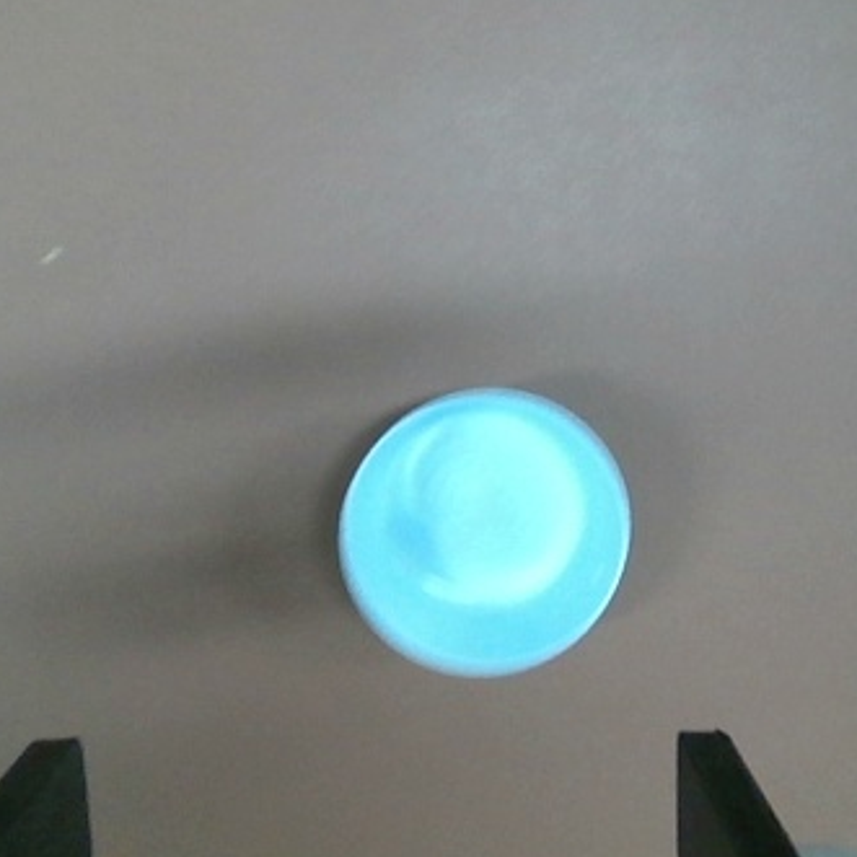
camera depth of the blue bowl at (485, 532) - 46.4 cm.
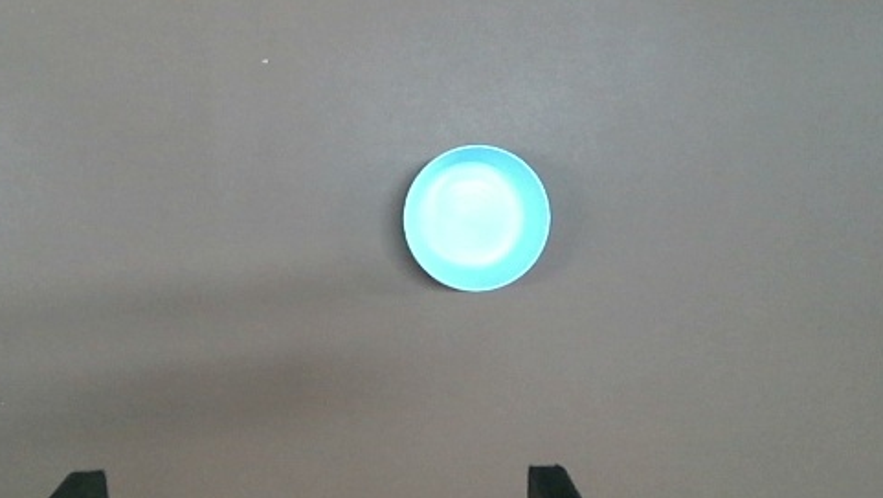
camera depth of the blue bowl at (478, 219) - 62.2 cm.
